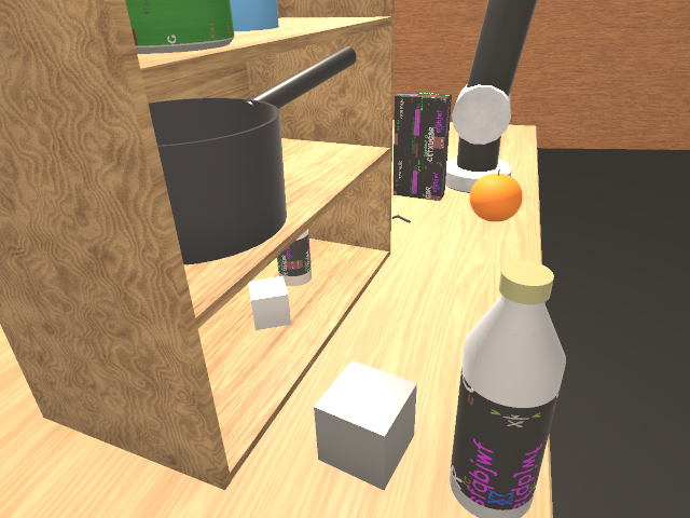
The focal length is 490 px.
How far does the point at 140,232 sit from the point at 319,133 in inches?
16.60

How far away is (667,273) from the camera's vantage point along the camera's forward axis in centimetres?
222.9

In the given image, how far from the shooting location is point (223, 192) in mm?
368

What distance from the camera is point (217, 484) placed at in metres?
0.39

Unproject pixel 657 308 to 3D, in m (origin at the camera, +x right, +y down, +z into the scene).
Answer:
(1.275, 0.200, 2.001)

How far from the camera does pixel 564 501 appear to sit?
1276mm

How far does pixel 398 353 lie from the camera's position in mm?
532

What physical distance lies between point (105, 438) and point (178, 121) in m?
0.30

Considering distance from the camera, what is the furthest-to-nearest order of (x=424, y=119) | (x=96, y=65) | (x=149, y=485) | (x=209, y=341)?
(x=424, y=119) > (x=209, y=341) > (x=149, y=485) > (x=96, y=65)

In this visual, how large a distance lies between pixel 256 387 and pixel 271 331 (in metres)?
0.09

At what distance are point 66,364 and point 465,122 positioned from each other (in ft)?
2.39

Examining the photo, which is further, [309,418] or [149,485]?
[309,418]

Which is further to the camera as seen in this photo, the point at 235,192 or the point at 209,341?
the point at 209,341

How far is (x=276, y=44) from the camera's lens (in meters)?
0.36

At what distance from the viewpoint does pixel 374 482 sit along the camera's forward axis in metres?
0.39

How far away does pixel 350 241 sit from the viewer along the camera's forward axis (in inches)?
28.89

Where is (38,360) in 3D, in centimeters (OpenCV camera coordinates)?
(-26.1, 8.7, 41.7)

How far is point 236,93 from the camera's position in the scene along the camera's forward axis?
2.162 feet

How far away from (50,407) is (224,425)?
164 millimetres

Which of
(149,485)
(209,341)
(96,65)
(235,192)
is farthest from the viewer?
(209,341)

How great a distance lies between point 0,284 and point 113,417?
138mm

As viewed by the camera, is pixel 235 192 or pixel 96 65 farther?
pixel 235 192

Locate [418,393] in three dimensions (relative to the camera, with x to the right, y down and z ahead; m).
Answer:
(0.072, 0.131, 0.479)
